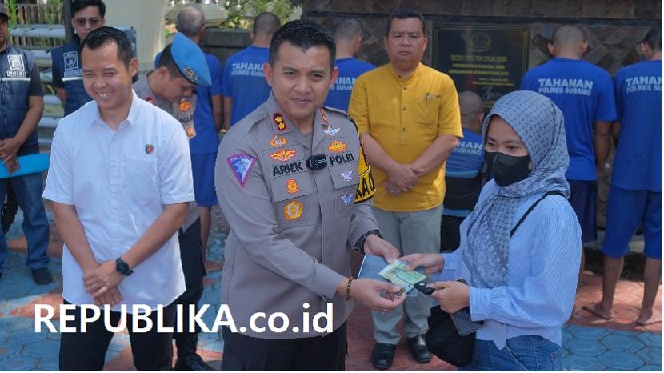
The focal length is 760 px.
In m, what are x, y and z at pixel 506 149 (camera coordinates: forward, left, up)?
(2.86, -0.66, 0.14)

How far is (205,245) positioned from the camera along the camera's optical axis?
6875mm

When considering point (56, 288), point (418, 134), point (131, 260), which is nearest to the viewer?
point (131, 260)

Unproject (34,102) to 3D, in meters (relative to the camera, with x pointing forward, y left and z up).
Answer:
(6.34, 2.48, 0.70)

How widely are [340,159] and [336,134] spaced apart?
0.40 ft

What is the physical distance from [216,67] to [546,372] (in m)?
4.63

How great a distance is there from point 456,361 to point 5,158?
454 centimetres

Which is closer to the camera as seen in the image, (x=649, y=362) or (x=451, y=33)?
(x=649, y=362)

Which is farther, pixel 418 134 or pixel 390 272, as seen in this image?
pixel 418 134

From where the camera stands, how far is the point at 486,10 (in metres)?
6.59

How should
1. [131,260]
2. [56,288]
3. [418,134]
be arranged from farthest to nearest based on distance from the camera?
[56,288] > [418,134] > [131,260]

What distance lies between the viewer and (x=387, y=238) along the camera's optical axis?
5.18 m

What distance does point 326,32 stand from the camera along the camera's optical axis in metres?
3.04

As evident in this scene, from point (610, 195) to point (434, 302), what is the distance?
5.65 ft

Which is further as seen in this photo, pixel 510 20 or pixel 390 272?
pixel 510 20

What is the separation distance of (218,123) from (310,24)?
13.1 ft

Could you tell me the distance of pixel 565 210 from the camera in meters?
2.70

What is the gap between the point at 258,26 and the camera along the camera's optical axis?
677cm

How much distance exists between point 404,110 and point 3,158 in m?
3.36

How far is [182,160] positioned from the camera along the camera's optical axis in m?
3.62

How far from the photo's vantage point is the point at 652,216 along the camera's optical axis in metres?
5.64

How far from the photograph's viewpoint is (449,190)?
5586mm

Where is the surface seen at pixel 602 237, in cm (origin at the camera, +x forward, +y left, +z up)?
(680, -242, -45)
